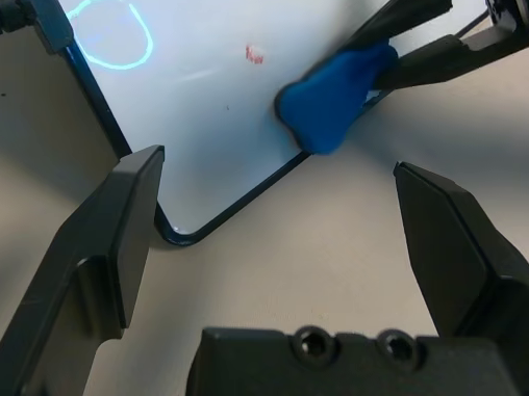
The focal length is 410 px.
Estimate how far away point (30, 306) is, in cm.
6.6
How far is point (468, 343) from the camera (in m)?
0.061
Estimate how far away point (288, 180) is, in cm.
23.2
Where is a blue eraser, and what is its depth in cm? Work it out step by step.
Pixel: (319, 107)
Endpoints: (295, 139), (356, 49)
Size in pixels = sqrt((356 - 295)^2 + (139 - 49)^2) = 109 px
True size ≈ 5.8 cm
Depth = focal length * true size / size in pixels = 410 * 5.8 / 109 = 21.8 cm
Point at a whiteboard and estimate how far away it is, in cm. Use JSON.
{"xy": [202, 1], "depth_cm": 17.7}
